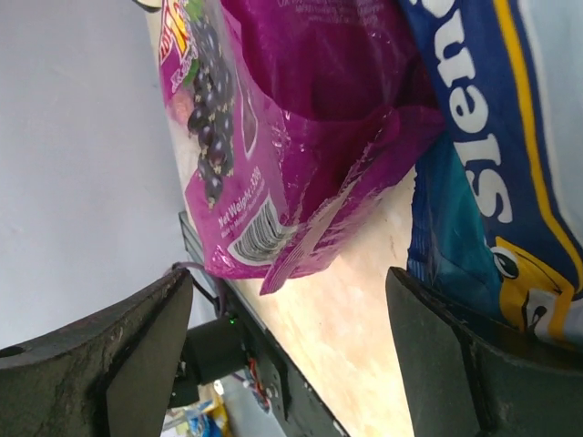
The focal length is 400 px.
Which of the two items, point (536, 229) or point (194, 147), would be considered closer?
point (536, 229)

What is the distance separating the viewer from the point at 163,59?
0.717 ft

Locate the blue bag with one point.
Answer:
(551, 182)

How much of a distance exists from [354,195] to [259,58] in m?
0.05

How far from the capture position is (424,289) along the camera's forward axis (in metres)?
0.12

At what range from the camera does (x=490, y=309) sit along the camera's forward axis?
0.10 meters

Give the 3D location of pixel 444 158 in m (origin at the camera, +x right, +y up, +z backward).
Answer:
(0.041, 0.016, -0.105)

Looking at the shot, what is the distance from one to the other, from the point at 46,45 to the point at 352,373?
0.55m

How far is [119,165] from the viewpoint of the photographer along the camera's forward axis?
1.988 feet

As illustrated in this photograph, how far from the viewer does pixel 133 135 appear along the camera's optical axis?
0.60 m

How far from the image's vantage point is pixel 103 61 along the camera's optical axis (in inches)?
21.72

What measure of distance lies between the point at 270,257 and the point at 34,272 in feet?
1.92

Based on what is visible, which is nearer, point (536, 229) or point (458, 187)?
point (536, 229)

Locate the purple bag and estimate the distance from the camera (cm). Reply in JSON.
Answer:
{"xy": [278, 137], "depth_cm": 10.0}

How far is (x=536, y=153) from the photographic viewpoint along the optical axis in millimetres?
61

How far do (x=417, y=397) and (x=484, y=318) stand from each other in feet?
0.11

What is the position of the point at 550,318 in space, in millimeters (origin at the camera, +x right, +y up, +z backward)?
(50, -19, -75)

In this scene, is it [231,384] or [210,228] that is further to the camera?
[231,384]

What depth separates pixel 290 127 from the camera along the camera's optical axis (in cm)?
9.5
